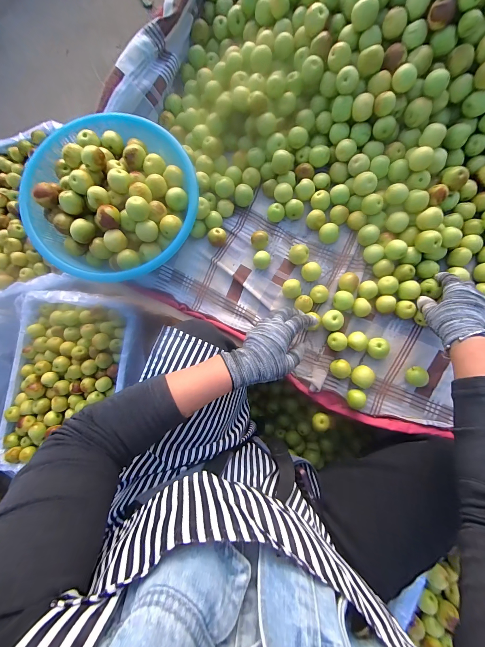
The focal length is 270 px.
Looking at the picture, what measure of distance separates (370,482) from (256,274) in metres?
0.377

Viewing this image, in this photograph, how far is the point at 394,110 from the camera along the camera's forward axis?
16.97 inches

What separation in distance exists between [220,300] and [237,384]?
0.672 ft

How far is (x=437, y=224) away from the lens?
0.419 m

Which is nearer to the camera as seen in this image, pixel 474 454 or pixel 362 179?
pixel 474 454

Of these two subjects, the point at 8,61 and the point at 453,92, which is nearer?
the point at 453,92

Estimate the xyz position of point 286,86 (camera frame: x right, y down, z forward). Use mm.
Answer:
(74, -396, 450)

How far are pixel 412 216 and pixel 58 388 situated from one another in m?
0.777

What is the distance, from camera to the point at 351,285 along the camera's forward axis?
454 mm

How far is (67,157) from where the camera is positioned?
0.432m

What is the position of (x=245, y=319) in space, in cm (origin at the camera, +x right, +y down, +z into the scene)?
(0.5, -0.8, 48.4)

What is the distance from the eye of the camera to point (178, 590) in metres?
0.151

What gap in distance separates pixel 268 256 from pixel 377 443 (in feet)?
1.547

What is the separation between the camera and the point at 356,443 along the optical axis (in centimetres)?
61.2

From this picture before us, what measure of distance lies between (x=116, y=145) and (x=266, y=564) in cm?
58.5

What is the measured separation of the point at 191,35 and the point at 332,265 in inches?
20.20

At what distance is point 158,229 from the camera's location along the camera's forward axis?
43.6 centimetres

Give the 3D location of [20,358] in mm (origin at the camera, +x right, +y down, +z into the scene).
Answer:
(-519, 81, 632)

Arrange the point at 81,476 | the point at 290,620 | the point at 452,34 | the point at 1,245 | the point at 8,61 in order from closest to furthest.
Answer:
the point at 290,620 → the point at 81,476 → the point at 452,34 → the point at 1,245 → the point at 8,61

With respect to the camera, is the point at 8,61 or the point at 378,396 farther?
the point at 8,61

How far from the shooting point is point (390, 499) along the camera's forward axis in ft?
1.299

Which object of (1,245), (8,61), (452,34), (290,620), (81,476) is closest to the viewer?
(290,620)

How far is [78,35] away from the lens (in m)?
0.963
